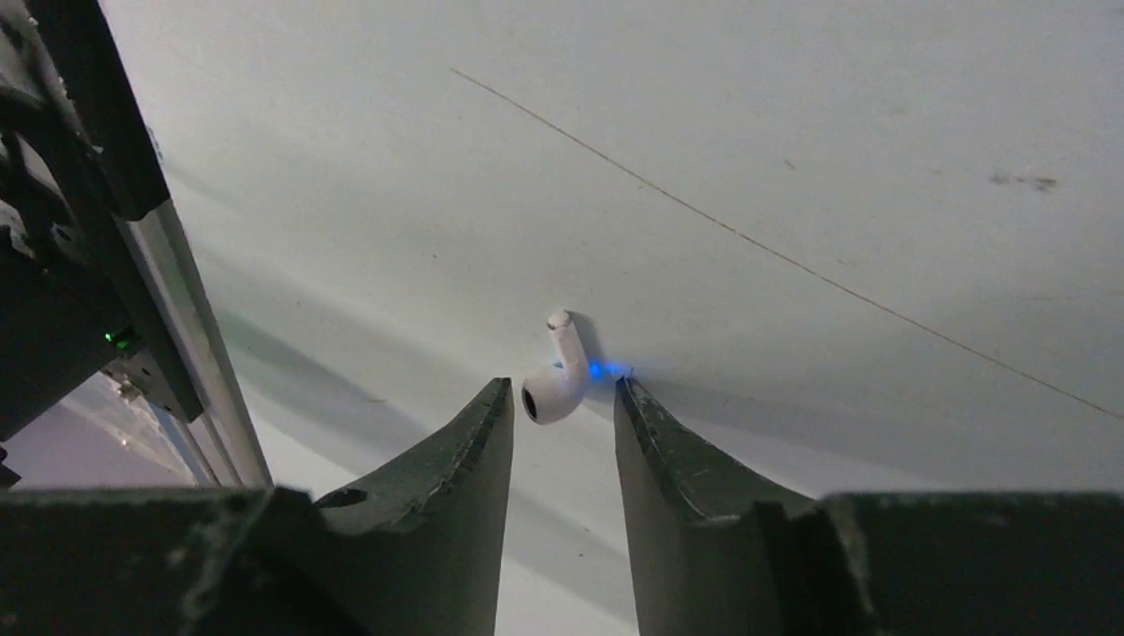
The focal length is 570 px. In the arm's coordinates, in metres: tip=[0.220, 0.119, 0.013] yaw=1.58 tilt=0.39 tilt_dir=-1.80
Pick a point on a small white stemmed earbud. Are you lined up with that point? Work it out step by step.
Small white stemmed earbud: pixel (556, 384)
Where the gripper would land: (564, 386)
Error right in the picture ~ -0.002 m
Error up in the picture ~ 0.000 m
Picture right, in the arm's axes = (cos(yaw), sin(yaw)) = (cos(1.58), sin(1.58)) = (-0.009, 1.000)
Picture up, in the arm's axes = (-sin(yaw), cos(yaw)) = (-1.000, -0.009)
Move = error right * picture right + error up * picture up = -0.002 * (-0.009, 1.000) + 0.000 * (-1.000, -0.009) = (0.000, -0.002) m
Goal = tip + move = (0.220, 0.119) + (0.000, -0.002) = (0.220, 0.117) m
Distance to move = sqrt(0.000**2 + (-0.002)**2) = 0.002 m
Lined up (within 0.02 m)? 0.002 < 0.02, so yes
